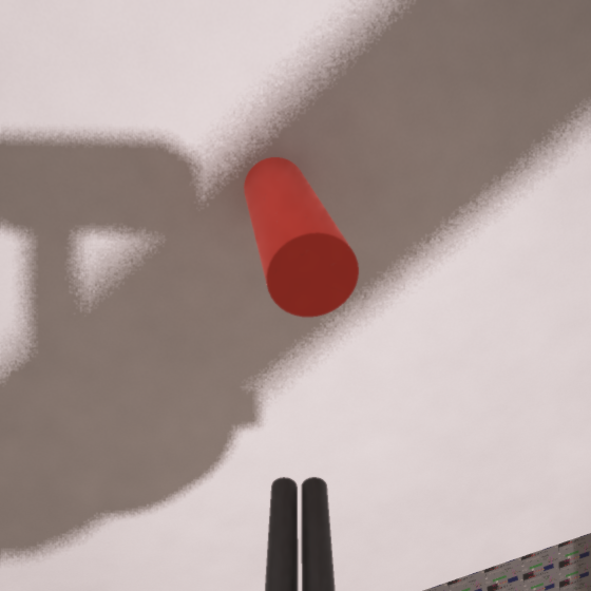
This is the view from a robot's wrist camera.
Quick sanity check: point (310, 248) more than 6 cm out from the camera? Yes.
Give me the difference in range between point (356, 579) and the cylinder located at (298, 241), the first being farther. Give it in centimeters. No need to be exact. 17 cm, approximately.
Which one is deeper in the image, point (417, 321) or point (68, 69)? Probably point (417, 321).
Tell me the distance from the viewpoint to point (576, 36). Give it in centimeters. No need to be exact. The depth is 15 cm.
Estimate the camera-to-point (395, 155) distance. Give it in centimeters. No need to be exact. Approximately 16 cm.
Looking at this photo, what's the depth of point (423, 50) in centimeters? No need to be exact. It's about 14 cm away.
